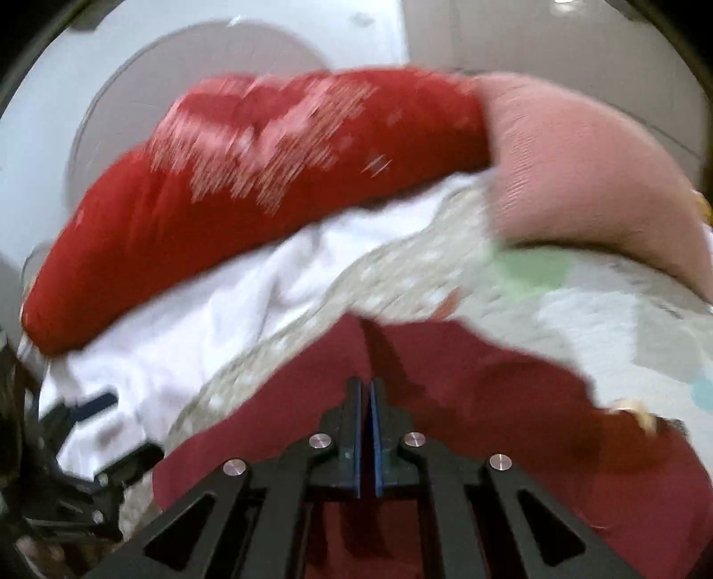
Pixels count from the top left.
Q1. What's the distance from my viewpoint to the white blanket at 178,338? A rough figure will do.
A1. 24 centimetres

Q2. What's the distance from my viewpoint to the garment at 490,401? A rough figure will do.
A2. 14 centimetres

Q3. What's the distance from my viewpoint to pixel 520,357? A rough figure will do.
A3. 16 centimetres

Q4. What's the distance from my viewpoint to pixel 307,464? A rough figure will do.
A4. 7 centimetres

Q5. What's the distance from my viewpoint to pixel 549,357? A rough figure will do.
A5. 17 centimetres

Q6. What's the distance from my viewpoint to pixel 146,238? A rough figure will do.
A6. 21 centimetres

